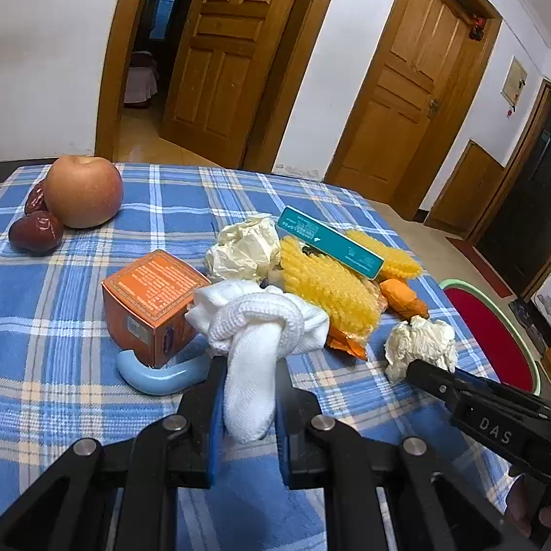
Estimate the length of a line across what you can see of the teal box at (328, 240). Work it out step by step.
Physical size ≈ 8.8 cm
Edges: (281, 214), (379, 269)
Apparent size = sqrt((379 - 281)^2 + (269 - 214)^2) = 112 px
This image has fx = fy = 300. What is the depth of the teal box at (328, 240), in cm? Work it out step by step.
Depth = focal length * physical size / apparent size = 300 * 8.8 / 112 = 23.6 cm
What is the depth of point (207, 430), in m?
0.075
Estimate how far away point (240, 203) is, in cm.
33.6
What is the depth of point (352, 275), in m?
0.220
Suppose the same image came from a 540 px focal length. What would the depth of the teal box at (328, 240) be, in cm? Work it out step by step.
Depth = focal length * physical size / apparent size = 540 * 8.8 / 112 = 42.4 cm
